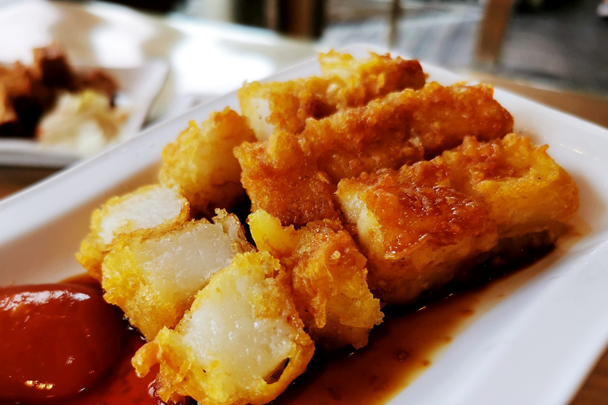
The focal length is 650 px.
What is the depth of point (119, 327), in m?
0.198
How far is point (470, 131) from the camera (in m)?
0.200
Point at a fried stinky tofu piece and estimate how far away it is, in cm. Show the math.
Location: (455, 212)
Edges: (360, 240), (568, 176)
Apparent size = √((568 - 360)² + (240 - 176)²) = 218 px
Actual size ≈ 6.0 cm
Depth = focal length · actual size / apparent size = 650 · 6.0 / 218 = 17.9 cm
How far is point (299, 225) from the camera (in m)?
0.184
